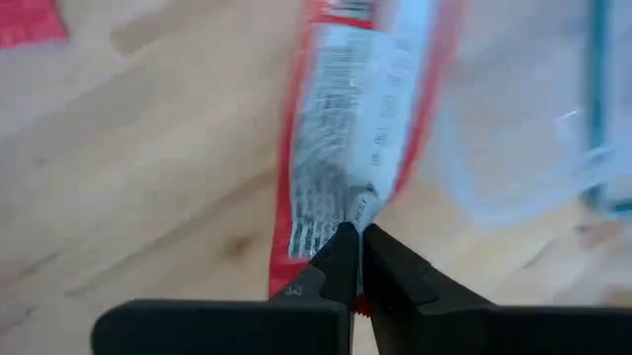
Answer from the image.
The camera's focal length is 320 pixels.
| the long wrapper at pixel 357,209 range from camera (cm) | 10.7 |
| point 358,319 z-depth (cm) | 22.2 |
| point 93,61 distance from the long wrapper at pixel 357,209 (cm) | 15.6 |
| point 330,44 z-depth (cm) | 14.2 |
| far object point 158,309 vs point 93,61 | point 93,61 |
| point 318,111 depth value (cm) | 13.4 |
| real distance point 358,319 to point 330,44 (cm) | 17.8 |
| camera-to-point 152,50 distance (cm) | 16.9 |
